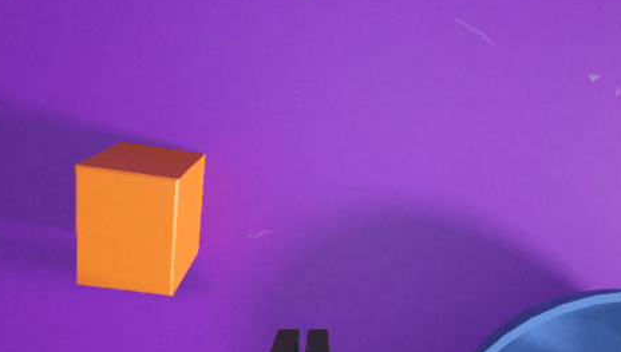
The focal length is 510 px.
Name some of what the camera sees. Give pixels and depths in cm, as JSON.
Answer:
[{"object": "bowl", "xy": [568, 348], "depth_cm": 17.8}, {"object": "block", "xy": [138, 217], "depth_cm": 13.8}]

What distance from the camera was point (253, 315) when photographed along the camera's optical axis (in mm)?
182

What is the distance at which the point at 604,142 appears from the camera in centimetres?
16.4

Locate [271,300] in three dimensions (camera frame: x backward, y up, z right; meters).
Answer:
(-0.180, -0.045, -0.014)

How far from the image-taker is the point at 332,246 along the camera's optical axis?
17.5 centimetres

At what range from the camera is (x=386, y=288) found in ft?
0.585

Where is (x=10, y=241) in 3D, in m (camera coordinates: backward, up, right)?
(-0.177, -0.023, -0.101)

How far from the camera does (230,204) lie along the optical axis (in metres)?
0.172

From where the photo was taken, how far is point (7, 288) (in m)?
0.181

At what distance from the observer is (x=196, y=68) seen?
6.35 inches

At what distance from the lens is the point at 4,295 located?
7.16 inches
